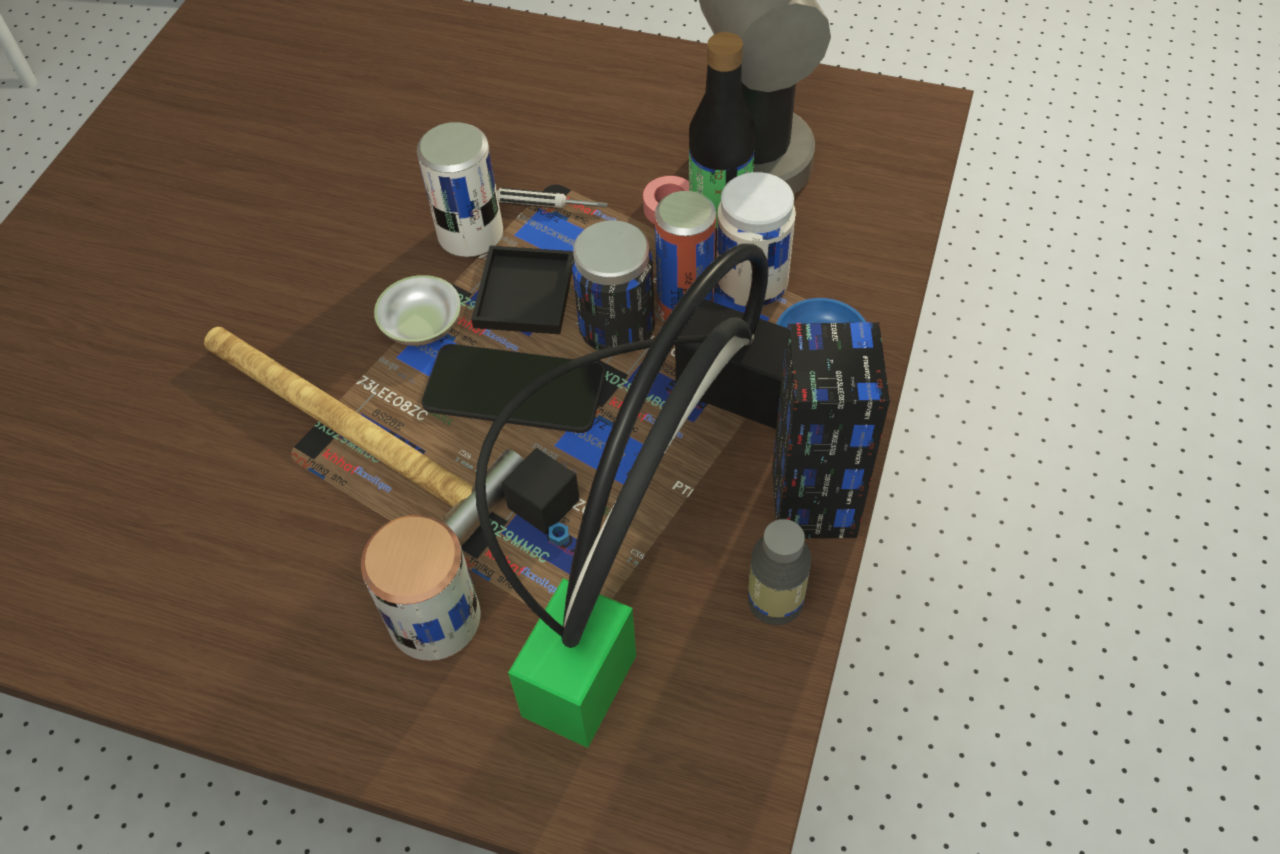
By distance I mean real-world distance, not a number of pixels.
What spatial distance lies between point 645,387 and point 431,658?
29.3cm

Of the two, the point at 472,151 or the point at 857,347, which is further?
the point at 472,151

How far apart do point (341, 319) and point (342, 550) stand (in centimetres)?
25.4

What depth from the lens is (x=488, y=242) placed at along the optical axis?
3.902 feet

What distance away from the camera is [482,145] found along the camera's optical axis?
3.654 ft

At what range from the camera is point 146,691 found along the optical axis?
0.95 m

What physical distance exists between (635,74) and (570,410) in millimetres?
466

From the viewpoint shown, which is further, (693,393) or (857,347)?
(857,347)

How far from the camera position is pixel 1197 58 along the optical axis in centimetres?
230.4

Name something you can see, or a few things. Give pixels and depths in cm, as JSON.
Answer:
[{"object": "jar", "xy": [761, 224], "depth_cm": 105.7}, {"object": "screwdriver", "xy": [540, 199], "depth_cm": 122.5}]

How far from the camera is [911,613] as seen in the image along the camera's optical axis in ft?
5.50

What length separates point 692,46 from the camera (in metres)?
1.37

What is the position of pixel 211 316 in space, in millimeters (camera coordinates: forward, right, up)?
(1168, -415, 107)

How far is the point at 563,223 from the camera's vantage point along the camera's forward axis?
4.009ft

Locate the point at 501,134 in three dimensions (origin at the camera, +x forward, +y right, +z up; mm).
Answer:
(1299, -149, 315)

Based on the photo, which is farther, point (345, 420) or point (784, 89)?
point (784, 89)

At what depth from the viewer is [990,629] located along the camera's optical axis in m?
1.66

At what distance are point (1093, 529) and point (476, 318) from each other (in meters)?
1.04
